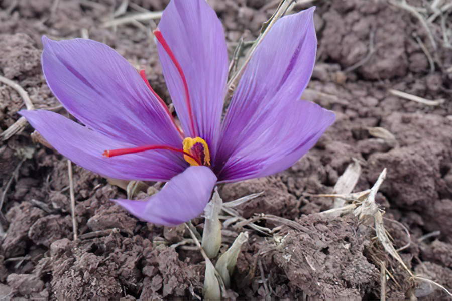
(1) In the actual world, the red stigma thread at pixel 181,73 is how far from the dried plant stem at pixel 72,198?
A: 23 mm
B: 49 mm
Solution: B
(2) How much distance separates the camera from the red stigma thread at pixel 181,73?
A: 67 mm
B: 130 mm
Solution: B
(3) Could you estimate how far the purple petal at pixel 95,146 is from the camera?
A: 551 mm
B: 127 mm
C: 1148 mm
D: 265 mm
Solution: B
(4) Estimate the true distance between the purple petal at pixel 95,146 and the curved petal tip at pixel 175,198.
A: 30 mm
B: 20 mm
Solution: A
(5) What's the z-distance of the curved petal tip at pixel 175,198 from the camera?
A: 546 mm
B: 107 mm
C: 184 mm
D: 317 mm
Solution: B
